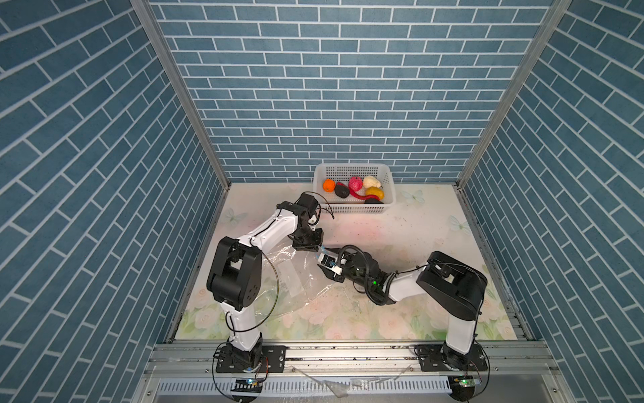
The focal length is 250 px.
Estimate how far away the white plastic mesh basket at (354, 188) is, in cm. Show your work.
Physical size ≈ 24.2 cm
Edge pixels: (354, 163), (354, 213)
Size in pixels = 213 - 163 = 50 px
Depth = focal length × physical size / size in pixels = 250 × 24.2 / 50 = 121.0 cm
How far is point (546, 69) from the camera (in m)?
0.777
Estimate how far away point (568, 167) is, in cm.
70.4
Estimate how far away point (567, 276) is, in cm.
70.7
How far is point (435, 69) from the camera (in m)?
0.856
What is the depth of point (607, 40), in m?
0.601
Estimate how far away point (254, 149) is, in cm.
111.1
